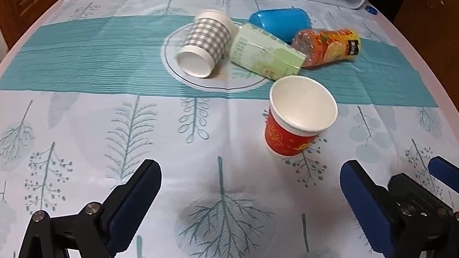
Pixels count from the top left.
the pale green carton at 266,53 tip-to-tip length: 0.101 m
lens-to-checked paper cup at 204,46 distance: 0.284 m
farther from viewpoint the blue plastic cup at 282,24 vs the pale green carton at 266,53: The blue plastic cup
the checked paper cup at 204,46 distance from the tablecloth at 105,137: 0.174 m
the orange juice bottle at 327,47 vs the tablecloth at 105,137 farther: The orange juice bottle
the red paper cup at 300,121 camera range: 0.210 m
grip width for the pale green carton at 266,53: 0.061 m
